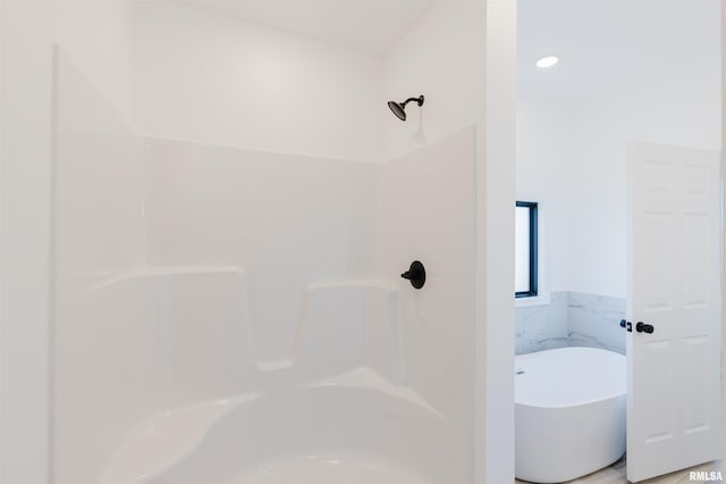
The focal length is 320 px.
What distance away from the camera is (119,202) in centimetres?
123

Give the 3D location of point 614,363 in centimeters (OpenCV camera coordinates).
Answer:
(203, 98, 262)

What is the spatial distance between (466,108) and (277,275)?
4.07ft

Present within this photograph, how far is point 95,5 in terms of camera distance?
3.40 feet

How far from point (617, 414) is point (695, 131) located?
2077 mm

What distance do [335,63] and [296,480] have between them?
226 cm

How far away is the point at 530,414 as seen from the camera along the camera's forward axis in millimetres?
1904

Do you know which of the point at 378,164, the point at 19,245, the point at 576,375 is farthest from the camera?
the point at 576,375

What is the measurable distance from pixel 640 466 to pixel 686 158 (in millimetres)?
1917

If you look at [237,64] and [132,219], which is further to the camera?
[237,64]

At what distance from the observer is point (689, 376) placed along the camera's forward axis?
2059 millimetres

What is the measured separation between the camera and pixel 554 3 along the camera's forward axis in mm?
1840

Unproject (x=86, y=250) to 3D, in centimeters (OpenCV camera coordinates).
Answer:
(-79, 2, 93)

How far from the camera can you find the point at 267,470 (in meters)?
1.59

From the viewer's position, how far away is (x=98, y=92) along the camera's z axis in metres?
1.03

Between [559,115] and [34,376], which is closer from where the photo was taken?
[34,376]

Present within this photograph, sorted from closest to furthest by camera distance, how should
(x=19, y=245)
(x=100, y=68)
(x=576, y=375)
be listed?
(x=19, y=245), (x=100, y=68), (x=576, y=375)

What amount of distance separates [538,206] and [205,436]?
314 cm

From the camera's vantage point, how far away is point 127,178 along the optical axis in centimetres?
132

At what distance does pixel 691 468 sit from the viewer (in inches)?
81.5

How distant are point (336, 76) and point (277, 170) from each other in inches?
27.3

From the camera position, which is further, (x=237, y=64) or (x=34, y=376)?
(x=237, y=64)

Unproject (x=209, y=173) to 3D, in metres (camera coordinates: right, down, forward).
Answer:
(-0.78, -0.35, 1.65)
